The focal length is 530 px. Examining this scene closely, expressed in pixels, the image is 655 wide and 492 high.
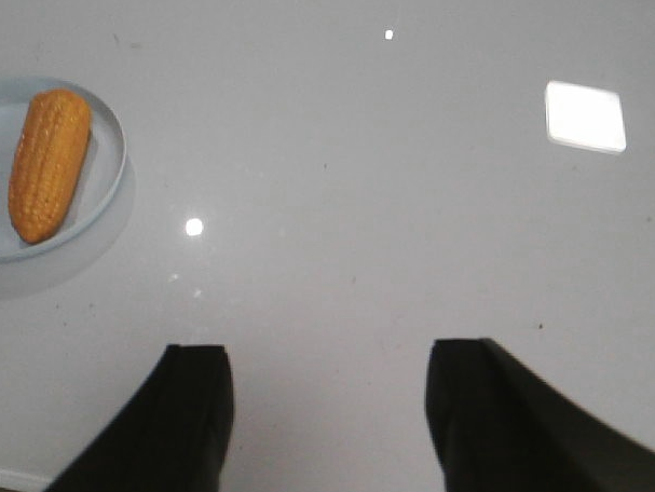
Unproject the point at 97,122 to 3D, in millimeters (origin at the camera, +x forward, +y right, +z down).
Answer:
(480, -209, -112)

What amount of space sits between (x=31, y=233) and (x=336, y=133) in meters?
0.271

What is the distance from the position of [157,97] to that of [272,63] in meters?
0.122

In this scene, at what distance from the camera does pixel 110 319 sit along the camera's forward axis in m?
0.387

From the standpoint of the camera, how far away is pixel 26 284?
1.295 feet

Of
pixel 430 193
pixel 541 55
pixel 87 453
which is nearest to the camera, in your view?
pixel 87 453

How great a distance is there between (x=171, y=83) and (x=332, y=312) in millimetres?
281

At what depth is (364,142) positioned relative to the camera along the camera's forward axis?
0.501 m

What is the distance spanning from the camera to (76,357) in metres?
0.371

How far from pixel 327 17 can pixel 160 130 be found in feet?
0.776

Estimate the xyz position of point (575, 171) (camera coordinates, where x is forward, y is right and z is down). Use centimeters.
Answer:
(51.0, 23.5, -7.1)

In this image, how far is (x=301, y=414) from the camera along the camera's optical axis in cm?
36.8

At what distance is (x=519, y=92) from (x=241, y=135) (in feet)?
0.967

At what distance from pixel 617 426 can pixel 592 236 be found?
0.533 feet

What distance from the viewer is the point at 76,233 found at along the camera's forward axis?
41.7 cm

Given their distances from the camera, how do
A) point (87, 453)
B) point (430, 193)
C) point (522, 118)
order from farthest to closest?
point (522, 118)
point (430, 193)
point (87, 453)

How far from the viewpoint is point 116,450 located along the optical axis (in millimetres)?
80

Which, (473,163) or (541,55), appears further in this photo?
(541,55)

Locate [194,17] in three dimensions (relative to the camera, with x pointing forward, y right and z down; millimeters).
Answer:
(565, -142, -244)

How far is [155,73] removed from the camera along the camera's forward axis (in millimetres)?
519

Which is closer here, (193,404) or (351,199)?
(193,404)

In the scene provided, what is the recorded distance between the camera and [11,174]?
403 mm

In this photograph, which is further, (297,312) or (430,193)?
(430,193)
